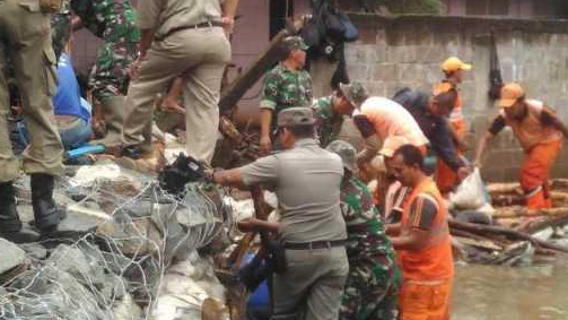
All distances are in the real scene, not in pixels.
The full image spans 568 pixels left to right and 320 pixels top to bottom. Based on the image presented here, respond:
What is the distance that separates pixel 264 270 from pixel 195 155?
82cm

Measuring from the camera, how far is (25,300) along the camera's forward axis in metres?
4.37

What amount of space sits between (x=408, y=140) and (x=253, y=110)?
5.14 meters

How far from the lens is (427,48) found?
13568 millimetres

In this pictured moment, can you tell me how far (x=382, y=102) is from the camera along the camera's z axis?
901 centimetres

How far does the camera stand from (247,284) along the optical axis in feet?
23.4

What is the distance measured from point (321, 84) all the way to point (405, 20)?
1.54 meters

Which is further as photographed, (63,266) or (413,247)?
(413,247)

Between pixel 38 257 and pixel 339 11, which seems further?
pixel 339 11

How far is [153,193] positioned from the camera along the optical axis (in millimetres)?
6325

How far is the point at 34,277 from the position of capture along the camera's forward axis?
15.2 ft

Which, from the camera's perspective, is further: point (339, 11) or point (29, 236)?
point (339, 11)

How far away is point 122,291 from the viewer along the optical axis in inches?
210

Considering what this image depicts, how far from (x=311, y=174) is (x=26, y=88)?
6.14 feet

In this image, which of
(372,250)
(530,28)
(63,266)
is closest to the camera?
(63,266)

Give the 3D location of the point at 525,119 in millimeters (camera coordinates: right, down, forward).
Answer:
(2550, -429, 11951)

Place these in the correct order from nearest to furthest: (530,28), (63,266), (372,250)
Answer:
(63,266) < (372,250) < (530,28)

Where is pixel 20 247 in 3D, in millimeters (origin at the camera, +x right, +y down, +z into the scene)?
(-1201, 397, 5179)

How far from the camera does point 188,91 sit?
23.4 feet

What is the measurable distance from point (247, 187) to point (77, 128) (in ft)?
4.68

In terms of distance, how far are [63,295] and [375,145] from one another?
4807 millimetres

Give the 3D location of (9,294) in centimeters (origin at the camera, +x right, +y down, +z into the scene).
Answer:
(-107, 52, 441)

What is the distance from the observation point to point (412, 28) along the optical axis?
13.4 m
